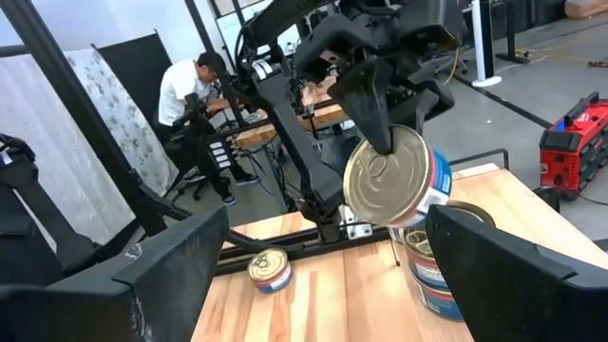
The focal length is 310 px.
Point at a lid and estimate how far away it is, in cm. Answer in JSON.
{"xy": [387, 180], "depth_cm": 25.0}
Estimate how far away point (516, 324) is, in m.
0.07
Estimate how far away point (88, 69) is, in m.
3.02
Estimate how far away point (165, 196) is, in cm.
360.3
